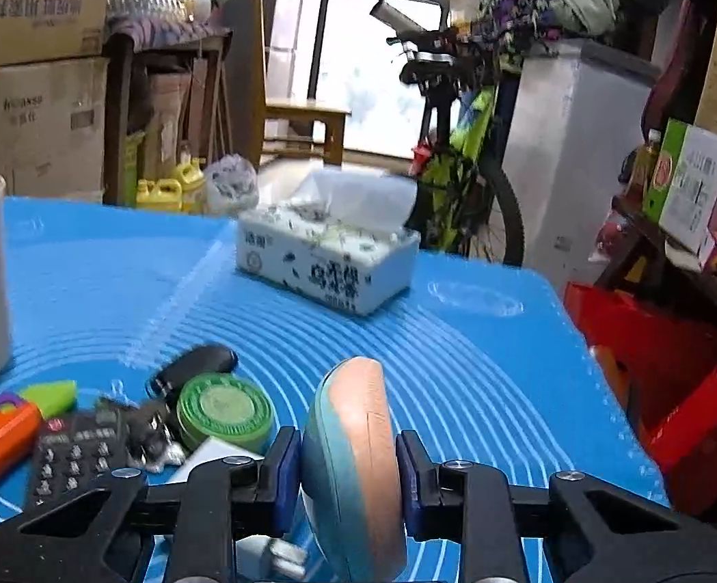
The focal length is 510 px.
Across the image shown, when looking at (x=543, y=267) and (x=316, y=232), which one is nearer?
(x=316, y=232)

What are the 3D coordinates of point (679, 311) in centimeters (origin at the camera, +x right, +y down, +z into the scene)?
(67.6, 3.1, 92.9)

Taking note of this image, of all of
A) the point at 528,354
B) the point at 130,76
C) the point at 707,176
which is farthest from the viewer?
the point at 130,76

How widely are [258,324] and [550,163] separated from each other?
1.174 meters

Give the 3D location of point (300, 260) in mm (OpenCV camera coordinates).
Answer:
(-46, -25, 402)

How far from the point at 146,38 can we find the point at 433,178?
0.788 meters

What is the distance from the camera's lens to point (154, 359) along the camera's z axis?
0.306 meters

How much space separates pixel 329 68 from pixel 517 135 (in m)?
1.604

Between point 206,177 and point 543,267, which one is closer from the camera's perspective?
point 543,267

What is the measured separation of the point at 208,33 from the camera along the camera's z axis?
4.824 feet

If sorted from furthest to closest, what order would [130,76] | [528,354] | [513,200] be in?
[513,200], [130,76], [528,354]

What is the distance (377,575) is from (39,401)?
0.711 feet

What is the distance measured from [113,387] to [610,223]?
3.969 ft

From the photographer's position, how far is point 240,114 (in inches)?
81.87

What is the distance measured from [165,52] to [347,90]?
5.614 ft

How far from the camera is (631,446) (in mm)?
291

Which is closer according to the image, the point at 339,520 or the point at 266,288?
the point at 339,520

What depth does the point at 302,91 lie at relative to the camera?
2.900 meters

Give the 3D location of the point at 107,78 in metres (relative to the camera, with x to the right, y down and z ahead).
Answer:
(-0.616, -0.538, 1.086)

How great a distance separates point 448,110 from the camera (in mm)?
861

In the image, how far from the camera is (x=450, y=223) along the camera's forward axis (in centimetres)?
93.4

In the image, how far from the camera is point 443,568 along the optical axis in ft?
0.648

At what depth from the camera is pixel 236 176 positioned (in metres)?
1.739
